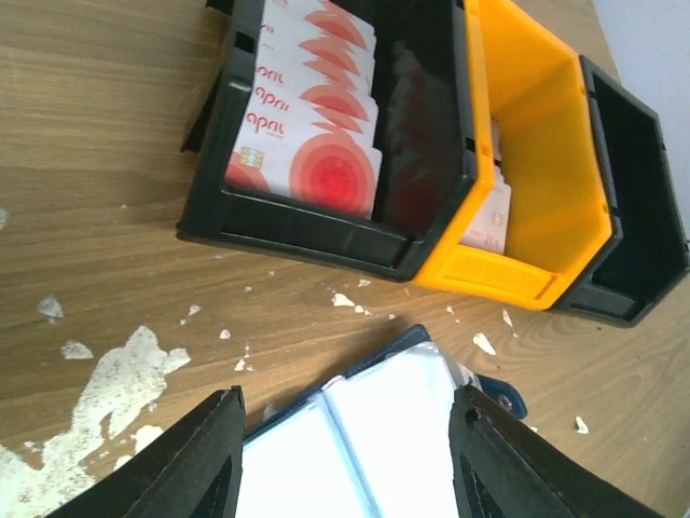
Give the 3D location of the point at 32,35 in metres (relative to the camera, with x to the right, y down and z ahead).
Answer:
(-0.134, -0.099, 0.181)

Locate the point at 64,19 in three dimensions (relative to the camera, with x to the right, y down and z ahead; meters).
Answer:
(-0.127, -0.110, 0.190)

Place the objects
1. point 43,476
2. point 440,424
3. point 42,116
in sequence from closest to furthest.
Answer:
1. point 43,476
2. point 42,116
3. point 440,424

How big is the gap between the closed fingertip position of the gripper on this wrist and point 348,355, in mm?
135

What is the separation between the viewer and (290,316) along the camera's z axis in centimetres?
21.5

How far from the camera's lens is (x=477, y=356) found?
282 mm

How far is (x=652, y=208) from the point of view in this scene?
13.64 inches

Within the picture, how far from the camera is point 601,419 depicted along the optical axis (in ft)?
1.13

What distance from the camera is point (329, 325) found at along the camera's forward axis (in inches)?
8.92

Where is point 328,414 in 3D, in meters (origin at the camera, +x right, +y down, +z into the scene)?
(-0.007, 0.072, 0.202)

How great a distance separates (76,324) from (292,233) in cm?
9.3

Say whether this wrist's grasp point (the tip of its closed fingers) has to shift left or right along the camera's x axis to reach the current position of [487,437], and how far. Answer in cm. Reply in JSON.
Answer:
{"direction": "right", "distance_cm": 2.5}

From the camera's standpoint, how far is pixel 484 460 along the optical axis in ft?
0.26

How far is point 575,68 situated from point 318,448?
0.30m

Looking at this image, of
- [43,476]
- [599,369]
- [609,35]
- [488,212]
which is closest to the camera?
[43,476]

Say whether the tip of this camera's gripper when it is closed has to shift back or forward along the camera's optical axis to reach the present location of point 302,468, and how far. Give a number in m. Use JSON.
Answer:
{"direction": "forward", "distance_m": 0.092}

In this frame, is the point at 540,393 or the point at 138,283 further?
the point at 540,393

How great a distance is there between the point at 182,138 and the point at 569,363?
1.067 ft

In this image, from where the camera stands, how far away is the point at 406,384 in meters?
0.21

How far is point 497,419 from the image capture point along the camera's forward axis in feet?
0.24

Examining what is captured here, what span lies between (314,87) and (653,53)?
0.58 meters

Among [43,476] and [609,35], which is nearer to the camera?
[43,476]

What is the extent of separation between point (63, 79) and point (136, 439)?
157mm

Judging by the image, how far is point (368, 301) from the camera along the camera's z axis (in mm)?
244

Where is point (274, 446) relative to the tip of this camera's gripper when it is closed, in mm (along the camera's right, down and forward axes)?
(-31, 45, 87)

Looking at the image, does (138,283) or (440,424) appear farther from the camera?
(440,424)

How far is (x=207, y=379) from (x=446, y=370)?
0.12m
